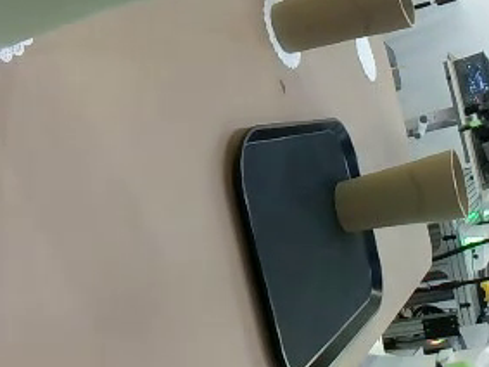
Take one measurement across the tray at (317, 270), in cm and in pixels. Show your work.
Real size ≈ 26.6 cm
Edge pixels: (284, 126), (336, 357)
Size in pixels = √((336 − 284)² + (357 − 126)²) = 237 px
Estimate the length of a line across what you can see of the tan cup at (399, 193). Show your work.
Real size ≈ 7.3 cm
Edge pixels: (395, 166), (405, 224)
Size in pixels = √((405 − 395)² + (224 − 166)²) = 59 px
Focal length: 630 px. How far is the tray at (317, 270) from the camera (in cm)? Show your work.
Depth = focal length × real size / size in pixels = 630 × 26.6 / 237 = 70.7 cm
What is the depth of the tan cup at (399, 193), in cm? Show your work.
Depth = focal length × real size / size in pixels = 630 × 7.3 / 59 = 77.9 cm
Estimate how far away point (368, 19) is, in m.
0.709
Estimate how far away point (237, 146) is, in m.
0.590
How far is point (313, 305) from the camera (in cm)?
66.6
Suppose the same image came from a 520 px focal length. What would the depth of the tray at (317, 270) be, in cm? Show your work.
Depth = focal length × real size / size in pixels = 520 × 26.6 / 237 = 58.4 cm
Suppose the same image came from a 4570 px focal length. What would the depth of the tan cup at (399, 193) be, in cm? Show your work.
Depth = focal length × real size / size in pixels = 4570 × 7.3 / 59 = 565.4 cm
